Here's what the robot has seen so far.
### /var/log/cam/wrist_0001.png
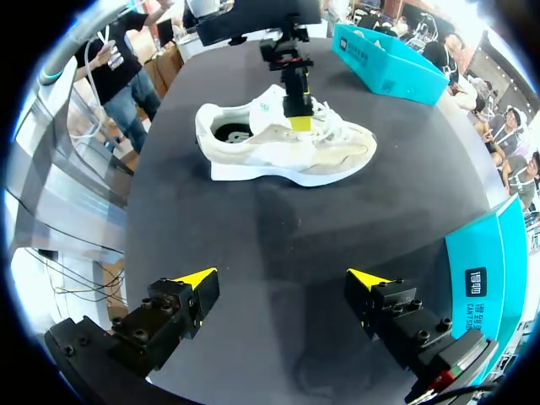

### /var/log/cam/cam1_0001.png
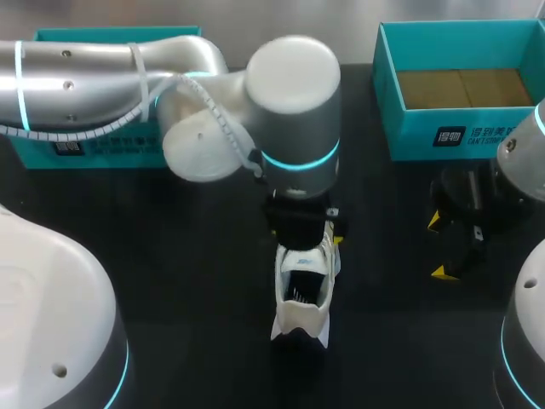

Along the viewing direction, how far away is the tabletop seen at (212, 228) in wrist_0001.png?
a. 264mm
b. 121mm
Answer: a. 264mm
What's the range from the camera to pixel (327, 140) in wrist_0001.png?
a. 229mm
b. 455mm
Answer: a. 229mm
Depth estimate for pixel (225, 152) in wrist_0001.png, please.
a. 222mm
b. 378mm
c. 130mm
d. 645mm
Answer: a. 222mm
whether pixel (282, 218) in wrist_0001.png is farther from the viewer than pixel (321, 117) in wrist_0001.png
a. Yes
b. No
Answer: a. Yes
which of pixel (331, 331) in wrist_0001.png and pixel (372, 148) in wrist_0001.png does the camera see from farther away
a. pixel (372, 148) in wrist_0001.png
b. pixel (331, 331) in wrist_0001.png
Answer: a. pixel (372, 148) in wrist_0001.png
